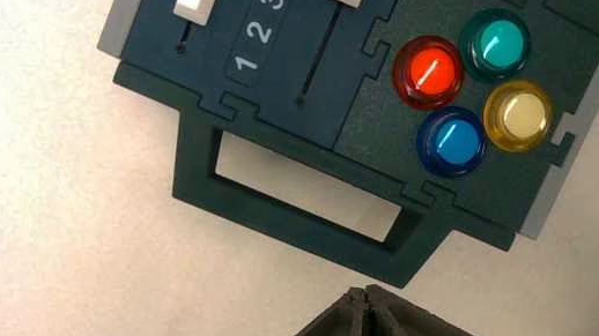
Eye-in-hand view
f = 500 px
[INFO] the red button at (x=427, y=69) real width: 3.2 cm
[INFO] the red button at (x=427, y=69) depth from viewpoint: 22.5 cm
